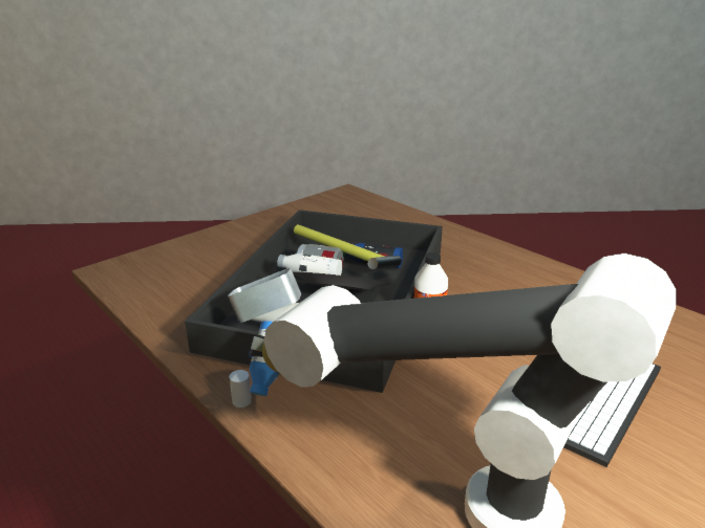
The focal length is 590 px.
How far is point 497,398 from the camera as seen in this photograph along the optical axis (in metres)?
0.75

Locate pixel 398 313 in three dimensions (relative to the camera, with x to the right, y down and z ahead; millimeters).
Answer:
(55, 60, 719)

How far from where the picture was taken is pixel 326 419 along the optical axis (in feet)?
3.31

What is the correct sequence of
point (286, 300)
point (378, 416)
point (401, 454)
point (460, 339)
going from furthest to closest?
point (286, 300), point (378, 416), point (401, 454), point (460, 339)

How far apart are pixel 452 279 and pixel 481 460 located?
0.58 m

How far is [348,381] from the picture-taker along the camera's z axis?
1086mm

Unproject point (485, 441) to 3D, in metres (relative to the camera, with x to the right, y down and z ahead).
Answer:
(0.164, 0.221, 0.746)

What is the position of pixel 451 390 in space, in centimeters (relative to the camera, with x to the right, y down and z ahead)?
(17.8, 22.8, 108.1)

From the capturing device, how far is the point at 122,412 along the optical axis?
2.31m

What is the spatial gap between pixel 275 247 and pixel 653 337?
3.441 ft

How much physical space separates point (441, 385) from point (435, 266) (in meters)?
0.23

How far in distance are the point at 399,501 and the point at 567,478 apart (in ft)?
0.84

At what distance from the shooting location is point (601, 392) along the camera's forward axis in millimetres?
1053

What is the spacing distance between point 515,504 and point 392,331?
291 mm

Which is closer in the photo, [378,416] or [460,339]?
[460,339]

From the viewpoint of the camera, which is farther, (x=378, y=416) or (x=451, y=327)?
(x=378, y=416)

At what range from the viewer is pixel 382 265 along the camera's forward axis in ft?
4.46

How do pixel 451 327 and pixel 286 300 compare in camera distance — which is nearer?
pixel 451 327

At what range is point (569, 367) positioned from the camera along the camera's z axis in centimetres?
65.9

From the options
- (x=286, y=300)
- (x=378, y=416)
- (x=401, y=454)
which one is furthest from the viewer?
(x=286, y=300)

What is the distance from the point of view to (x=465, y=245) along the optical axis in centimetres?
161.6

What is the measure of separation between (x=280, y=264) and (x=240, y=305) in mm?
244

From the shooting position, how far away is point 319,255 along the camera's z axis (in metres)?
1.41
